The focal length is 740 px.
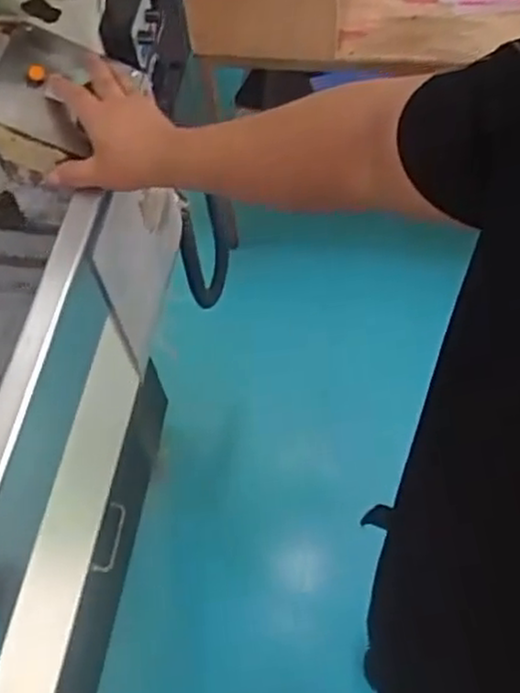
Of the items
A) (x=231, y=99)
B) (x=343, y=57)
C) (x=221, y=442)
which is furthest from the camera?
(x=231, y=99)

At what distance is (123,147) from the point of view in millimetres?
637

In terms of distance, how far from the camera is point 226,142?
0.570 metres

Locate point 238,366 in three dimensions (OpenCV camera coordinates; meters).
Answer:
(-0.039, 0.035, 1.358)

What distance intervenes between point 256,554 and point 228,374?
0.337 meters

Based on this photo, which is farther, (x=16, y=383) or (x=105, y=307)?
(x=105, y=307)

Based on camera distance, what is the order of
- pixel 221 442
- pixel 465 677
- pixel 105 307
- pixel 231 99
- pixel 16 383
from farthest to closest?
pixel 231 99, pixel 221 442, pixel 465 677, pixel 105 307, pixel 16 383

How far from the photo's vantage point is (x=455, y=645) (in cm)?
82.9

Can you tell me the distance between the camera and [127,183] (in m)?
0.646

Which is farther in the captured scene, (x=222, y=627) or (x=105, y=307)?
(x=222, y=627)

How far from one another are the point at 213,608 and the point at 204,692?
136 mm

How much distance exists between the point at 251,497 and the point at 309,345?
0.306 metres

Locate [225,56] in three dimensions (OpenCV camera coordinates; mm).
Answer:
(-61, -507, 1259)

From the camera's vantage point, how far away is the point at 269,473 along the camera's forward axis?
4.610 ft

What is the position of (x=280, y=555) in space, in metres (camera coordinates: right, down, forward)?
(0.036, 0.385, 1.395)

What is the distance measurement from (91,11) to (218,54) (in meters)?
0.576

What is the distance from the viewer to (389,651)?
0.827 m

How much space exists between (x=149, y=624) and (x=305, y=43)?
1.067m

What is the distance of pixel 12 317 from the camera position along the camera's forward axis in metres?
1.002

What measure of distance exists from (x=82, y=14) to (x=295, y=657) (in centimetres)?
111.5

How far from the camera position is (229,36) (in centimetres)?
121.5

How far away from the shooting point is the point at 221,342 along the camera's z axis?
1.334m

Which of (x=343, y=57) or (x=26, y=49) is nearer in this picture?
(x=26, y=49)
